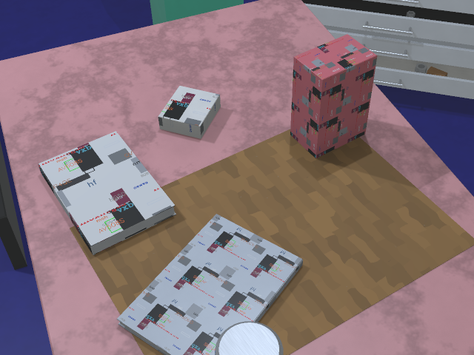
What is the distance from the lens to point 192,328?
788 millimetres

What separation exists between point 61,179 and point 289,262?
1.139 ft

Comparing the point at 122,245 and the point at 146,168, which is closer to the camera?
the point at 122,245

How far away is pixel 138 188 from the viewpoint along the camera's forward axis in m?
0.94

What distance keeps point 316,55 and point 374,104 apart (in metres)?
0.20

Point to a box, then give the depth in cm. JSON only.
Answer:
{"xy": [189, 112], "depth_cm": 103.8}

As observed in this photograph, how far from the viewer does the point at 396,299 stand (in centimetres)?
82.4

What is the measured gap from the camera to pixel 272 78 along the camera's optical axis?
44.69 inches

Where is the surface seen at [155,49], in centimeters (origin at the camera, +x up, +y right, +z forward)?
(22.8, -14.5, 120.1)

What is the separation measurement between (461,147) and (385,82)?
13.68 inches

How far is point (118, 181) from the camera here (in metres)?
0.95

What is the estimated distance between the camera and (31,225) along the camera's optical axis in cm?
92.1

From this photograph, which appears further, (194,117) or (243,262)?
(194,117)

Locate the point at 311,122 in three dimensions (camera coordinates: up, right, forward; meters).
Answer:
(0.079, 0.107, 0.963)

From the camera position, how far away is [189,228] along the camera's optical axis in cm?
91.0

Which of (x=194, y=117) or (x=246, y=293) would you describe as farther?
(x=194, y=117)

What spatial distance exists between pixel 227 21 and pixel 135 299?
63.5 centimetres

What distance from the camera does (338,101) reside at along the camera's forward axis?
94.2 cm
